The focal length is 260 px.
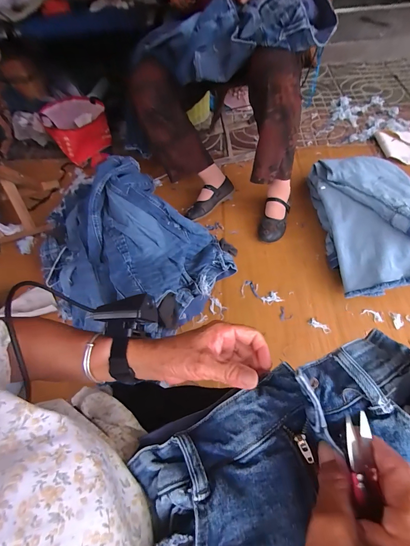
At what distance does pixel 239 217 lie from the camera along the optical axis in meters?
0.987

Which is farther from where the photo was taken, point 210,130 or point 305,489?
point 210,130

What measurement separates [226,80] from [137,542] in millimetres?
955

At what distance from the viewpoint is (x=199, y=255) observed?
0.844 meters

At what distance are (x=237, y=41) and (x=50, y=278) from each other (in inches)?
34.87

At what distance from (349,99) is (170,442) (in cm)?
189.9

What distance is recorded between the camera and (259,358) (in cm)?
27.5

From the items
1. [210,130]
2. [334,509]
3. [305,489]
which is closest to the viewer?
[334,509]

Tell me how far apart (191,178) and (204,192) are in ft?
0.468

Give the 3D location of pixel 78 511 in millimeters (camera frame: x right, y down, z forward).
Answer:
(-90, 169, 183)

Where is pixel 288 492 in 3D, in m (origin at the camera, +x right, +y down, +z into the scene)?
(0.065, 0.171, 0.202)

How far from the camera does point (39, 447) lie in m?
0.201

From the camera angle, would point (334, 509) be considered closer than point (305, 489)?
Yes

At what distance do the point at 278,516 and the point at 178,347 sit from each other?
15.2 centimetres

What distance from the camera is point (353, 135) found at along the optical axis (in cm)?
125.7

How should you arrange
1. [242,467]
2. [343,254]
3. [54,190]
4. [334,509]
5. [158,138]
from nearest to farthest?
1. [334,509]
2. [242,467]
3. [343,254]
4. [158,138]
5. [54,190]

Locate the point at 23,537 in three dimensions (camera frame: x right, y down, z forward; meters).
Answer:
(-0.112, 0.163, 0.159)

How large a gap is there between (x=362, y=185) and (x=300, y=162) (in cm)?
39.1

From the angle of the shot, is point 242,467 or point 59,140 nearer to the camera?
point 242,467

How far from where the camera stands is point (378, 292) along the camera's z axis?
0.674 meters

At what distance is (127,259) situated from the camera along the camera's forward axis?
714mm

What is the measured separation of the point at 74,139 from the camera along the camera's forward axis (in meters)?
1.308

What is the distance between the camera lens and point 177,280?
0.744 m
